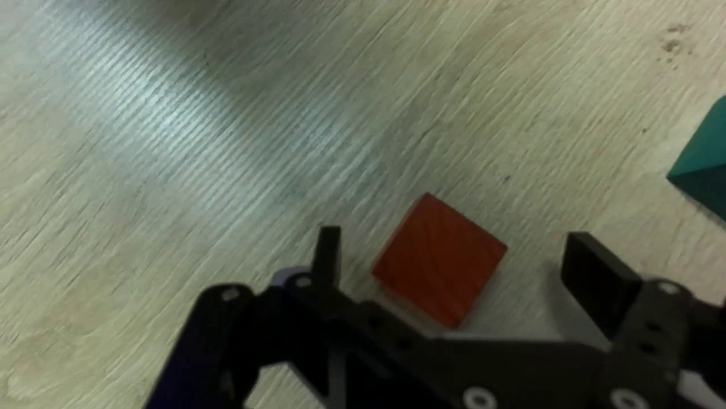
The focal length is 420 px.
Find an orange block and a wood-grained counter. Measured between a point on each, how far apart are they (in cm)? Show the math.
Orange block: pixel (439, 262), depth ≈ 17.4 cm
Wood-grained counter: pixel (165, 122), depth ≈ 20.4 cm
Offset in the image plane ≈ 14.4 cm
Depth offset = 20.4 - 17.4 = 3.0 cm
Distance = √(offset in the image plane² + depth offset²) = √(14.4² + 3.0²) = 14.7 cm
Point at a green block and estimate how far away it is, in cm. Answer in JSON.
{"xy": [705, 155], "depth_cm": 18.7}
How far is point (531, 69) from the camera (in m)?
0.210
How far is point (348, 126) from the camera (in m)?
0.205
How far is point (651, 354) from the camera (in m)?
0.084
